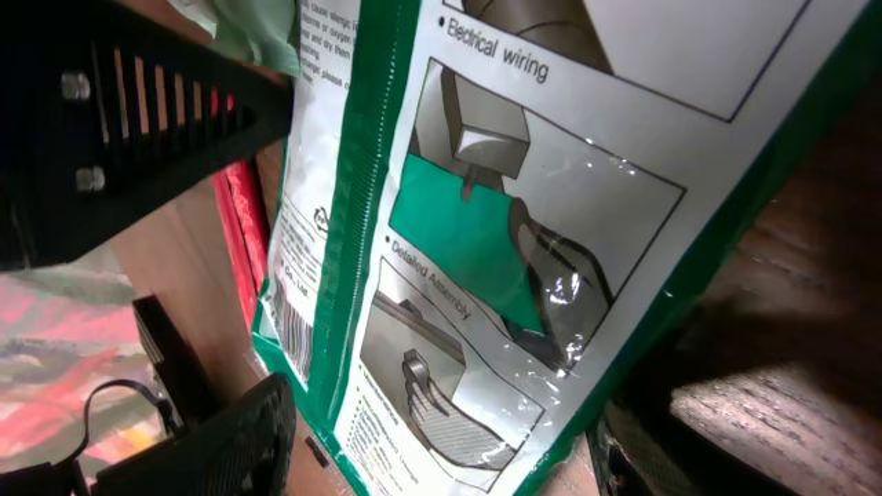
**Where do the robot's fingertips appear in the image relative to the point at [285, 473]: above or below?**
above

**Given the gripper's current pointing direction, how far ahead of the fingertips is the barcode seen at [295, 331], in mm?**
approximately 62 millimeters

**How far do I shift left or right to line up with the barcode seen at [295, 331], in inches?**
2.0 inches left

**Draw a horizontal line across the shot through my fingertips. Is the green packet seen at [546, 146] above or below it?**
above

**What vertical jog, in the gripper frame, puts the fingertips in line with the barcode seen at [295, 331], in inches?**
1.0 inches down

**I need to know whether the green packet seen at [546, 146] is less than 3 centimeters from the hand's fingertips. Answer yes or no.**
no

